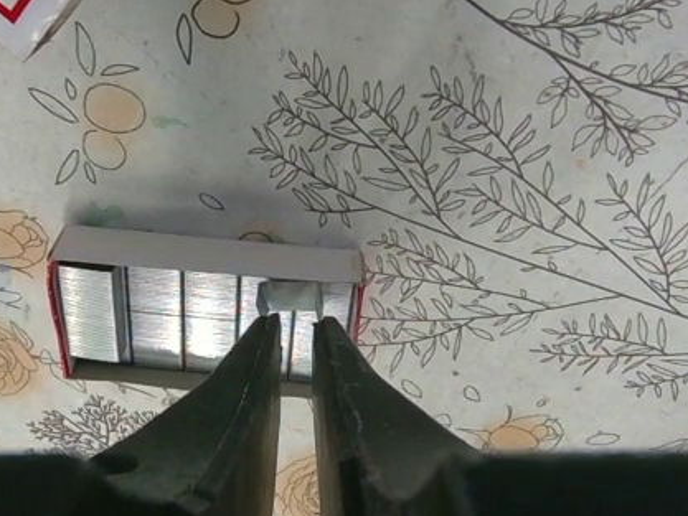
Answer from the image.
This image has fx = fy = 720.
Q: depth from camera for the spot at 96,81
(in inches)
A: approx. 5.5 inches
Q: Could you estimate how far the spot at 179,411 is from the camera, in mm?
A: approx. 92 millimeters
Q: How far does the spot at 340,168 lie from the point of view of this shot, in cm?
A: approx. 15.2 centimeters
